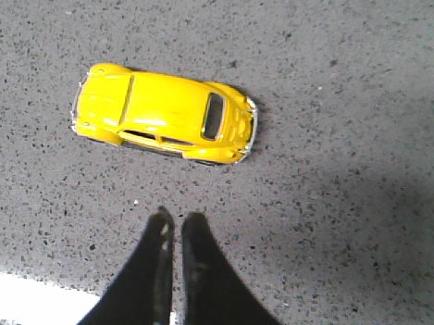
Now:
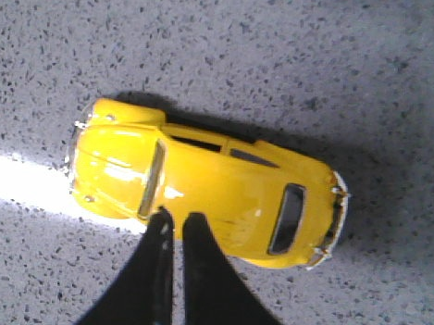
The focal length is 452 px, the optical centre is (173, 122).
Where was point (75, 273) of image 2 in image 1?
[76, 194]
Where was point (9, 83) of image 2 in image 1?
[35, 69]
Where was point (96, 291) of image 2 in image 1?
[92, 206]
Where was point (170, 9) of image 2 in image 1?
[141, 15]
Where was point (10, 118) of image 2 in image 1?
[35, 91]
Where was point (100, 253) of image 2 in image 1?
[95, 177]
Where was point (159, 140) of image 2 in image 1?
[132, 75]
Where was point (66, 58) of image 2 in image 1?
[73, 50]
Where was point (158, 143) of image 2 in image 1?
[131, 77]
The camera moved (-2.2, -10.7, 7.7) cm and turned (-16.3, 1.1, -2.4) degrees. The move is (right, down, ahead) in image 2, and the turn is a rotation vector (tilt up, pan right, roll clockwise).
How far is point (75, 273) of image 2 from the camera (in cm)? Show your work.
Same point in image 1: (76, 194)
Lens distortion: small
With the camera's turn undone = (76, 194) rotated by (16.3, -1.1, 2.4) degrees = (67, 60)
Shift in y = 60 - 273 = -213 px
Pixels from centre = 60 - 122 = -62 px
Depth = (focal length * move down - pixels from centre * move ahead) / shift = (452 * (-10.7) - (-62) * 7.7) / (-213) = (-4836.4 - (-477.4)) / (-213) = -4359 / (-213) = 20.5 cm
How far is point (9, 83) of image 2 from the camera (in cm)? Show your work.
Same point in image 1: (35, 69)
Lens distortion: small
With the camera's turn undone = (35, 69) rotated by (16.3, -1.1, 2.4) degrees = (19, -77)
Shift in y = -77 - 83 = -160 px
Pixels from centre = -77 - 122 = -199 px
Depth = (focal length * move down - pixels from centre * move ahead) / shift = (452 * (-10.7) - (-199) * 7.7) / (-160) = (-4836.4 - (-1532.3)) / (-160) = -3304.1 / (-160) = 20.7 cm
